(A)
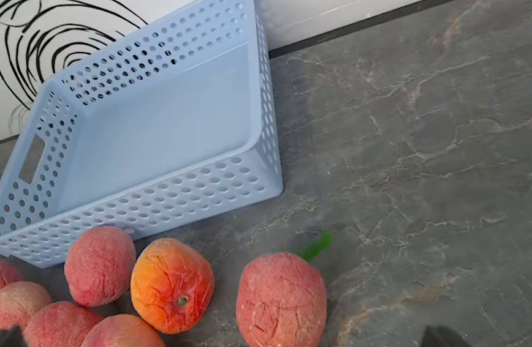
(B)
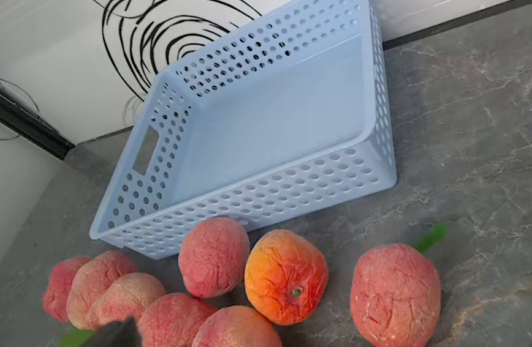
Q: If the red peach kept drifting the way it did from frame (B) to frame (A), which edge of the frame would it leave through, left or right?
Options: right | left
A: left
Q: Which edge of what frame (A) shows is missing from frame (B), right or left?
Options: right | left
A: right
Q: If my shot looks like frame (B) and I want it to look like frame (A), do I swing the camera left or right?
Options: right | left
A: right
